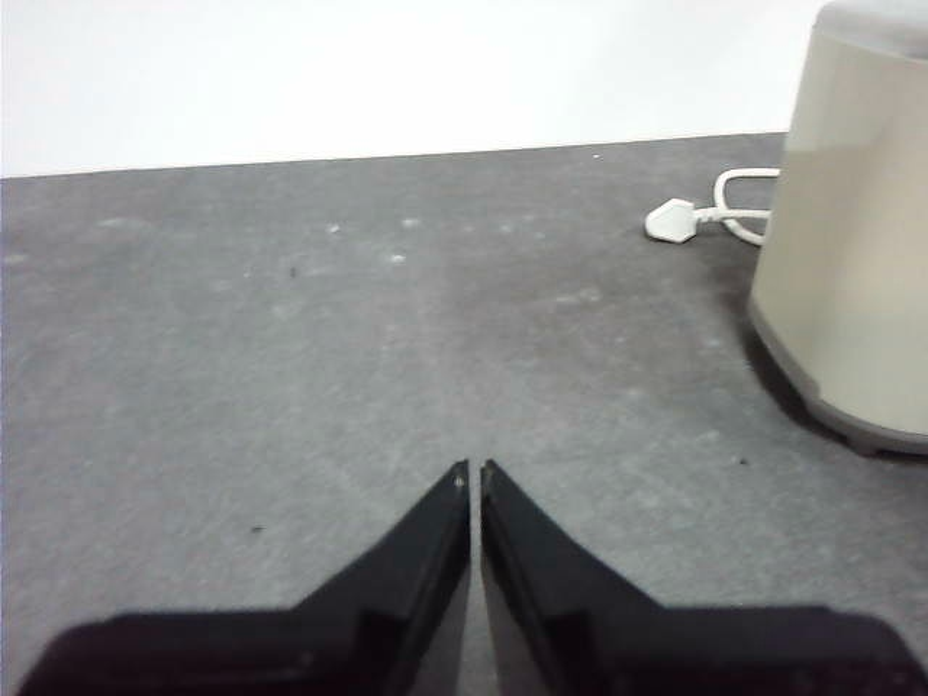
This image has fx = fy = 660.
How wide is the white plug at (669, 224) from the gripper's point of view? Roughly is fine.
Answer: 0.04 metres
